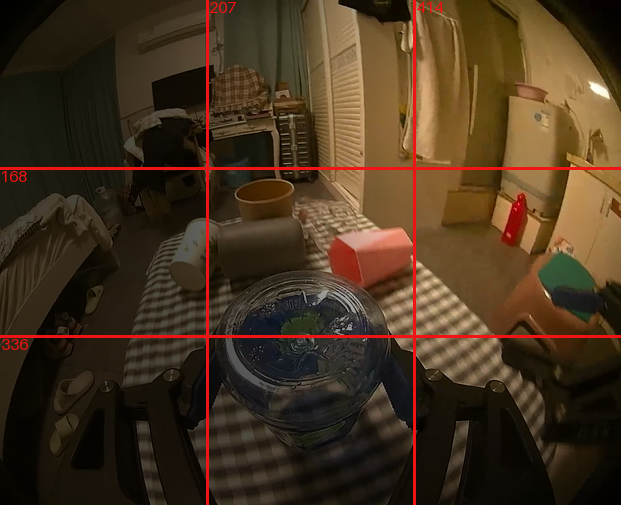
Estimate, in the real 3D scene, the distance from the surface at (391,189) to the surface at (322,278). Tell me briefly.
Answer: approx 1.315 metres
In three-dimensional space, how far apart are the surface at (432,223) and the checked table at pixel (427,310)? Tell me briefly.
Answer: My estimate is 1.423 metres.
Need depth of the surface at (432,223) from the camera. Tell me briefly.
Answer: The camera is 1.412 metres from the surface at (432,223).
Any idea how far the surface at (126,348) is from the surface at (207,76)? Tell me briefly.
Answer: Looks like 2.579 metres.
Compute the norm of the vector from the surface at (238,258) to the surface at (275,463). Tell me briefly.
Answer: Approximately 0.217 metres.
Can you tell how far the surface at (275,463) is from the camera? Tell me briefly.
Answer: It's about 0.132 metres away.
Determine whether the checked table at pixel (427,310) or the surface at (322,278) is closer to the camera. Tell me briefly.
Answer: The surface at (322,278) is closer to the camera.
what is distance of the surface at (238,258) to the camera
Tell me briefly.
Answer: It's 0.273 metres away.
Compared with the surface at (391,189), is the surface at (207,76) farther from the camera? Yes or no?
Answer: yes
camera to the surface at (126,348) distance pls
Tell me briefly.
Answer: Estimated at 0.793 metres.
